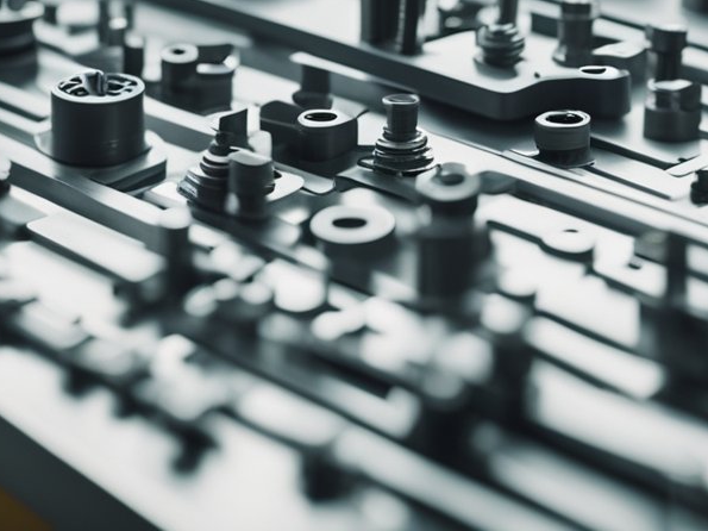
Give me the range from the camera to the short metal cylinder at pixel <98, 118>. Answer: 23.8 inches
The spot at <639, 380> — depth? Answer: 20.2 inches
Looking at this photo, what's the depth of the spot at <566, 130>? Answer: 24.0 inches
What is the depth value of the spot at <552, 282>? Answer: 21.6 inches
